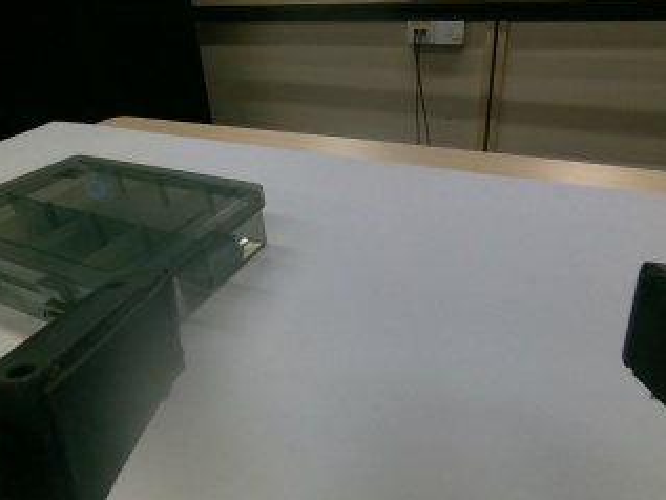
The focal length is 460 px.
- What's the z-distance of the spot at column 616, row 114 from the camera in metres? No need to be exact. Digits only.
= 1.3
- farther from camera: the spot at column 316, row 356 or the spot at column 509, row 131?
= spot at column 509, row 131
- How far would I have to move to get from the spot at column 316, row 356 to the spot at column 616, row 114 in a straight line in metres? No need to be exact. Digits only.
= 1.5
